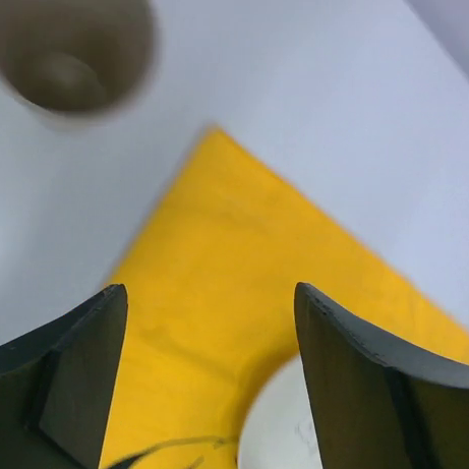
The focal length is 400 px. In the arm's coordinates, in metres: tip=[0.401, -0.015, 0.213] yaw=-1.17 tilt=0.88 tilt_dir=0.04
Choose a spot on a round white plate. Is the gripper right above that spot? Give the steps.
Round white plate: at (279, 450)
Spot straight below the gripper: (120, 251)
Error right in the picture ≈ 0.156 m
Error up in the picture ≈ -0.209 m
Picture right, in the arm's axes = (cos(yaw), sin(yaw)) = (cos(-1.17), sin(-1.17)) = (0.390, -0.921)
Picture up, in the arm's axes = (-sin(yaw), cos(yaw)) = (0.921, 0.390)
Move = error right × picture right + error up × picture up = 0.156 × (0.390, -0.921) + (-0.209) × (0.921, 0.390) = (-0.132, -0.225) m
Goal = tip + move = (0.401, -0.015) + (-0.132, -0.225) = (0.269, -0.240) m
Distance to move = √((-0.132)² + (-0.225)²) = 0.261 m
Lined up (within 0.02 m)? 0.261 ≥ 0.02, so no
